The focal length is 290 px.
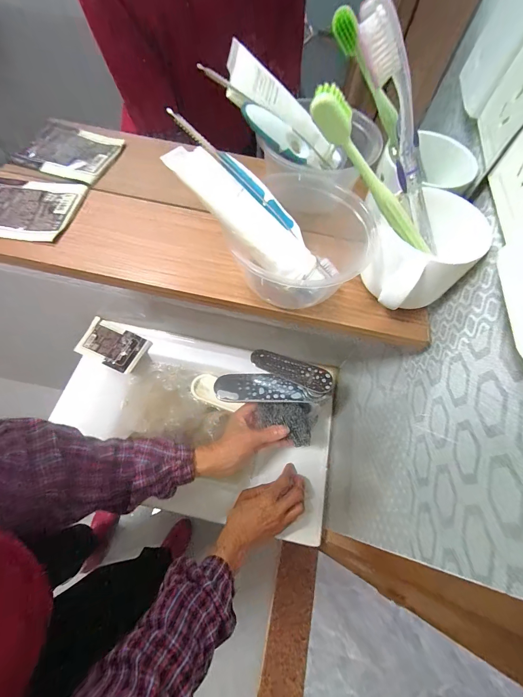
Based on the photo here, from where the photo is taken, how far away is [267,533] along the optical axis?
428mm

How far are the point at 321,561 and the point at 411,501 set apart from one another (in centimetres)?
111.7

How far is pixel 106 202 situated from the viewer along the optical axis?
0.981 ft

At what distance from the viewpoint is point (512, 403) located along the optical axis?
0.554 feet

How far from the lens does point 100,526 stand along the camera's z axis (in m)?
1.02

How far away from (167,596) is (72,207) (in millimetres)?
426

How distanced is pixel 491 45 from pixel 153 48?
54.0 centimetres

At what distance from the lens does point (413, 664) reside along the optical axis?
0.93 m

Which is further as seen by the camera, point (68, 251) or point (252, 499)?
point (252, 499)

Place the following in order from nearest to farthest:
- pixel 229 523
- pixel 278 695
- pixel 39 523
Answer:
pixel 39 523 < pixel 229 523 < pixel 278 695

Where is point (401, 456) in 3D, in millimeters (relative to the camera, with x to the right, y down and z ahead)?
(134, 104, 279)

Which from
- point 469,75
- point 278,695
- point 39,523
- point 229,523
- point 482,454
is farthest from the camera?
point 278,695

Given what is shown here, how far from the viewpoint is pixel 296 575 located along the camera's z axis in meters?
1.04

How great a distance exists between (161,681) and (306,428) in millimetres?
294

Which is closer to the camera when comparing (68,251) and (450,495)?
(450,495)

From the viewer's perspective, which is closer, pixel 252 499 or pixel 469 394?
pixel 469 394

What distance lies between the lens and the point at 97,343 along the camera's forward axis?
572 mm

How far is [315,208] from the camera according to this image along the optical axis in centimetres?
30.7

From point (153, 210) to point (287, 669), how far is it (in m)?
1.31

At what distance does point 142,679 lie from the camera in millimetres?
254

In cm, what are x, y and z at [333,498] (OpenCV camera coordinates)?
(11.8, 24.7, 47.9)

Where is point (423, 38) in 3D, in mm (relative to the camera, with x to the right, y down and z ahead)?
(424, -810, 763)

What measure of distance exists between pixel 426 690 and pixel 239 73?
1.54 metres
